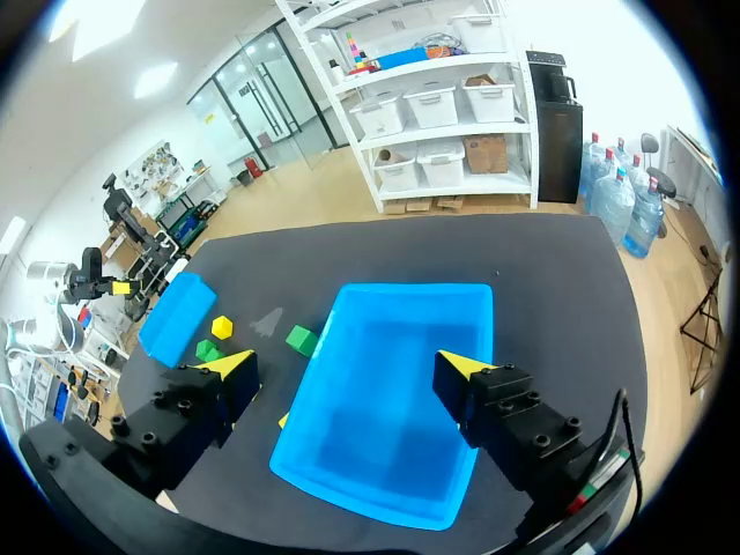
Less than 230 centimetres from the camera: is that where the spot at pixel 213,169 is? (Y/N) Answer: N.
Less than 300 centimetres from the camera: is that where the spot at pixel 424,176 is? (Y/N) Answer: Y.
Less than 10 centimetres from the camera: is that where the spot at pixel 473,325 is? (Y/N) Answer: N.
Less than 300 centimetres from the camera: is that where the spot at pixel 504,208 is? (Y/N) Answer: Y.
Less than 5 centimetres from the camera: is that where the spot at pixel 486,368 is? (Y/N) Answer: N.
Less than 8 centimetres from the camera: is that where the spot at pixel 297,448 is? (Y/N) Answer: N.
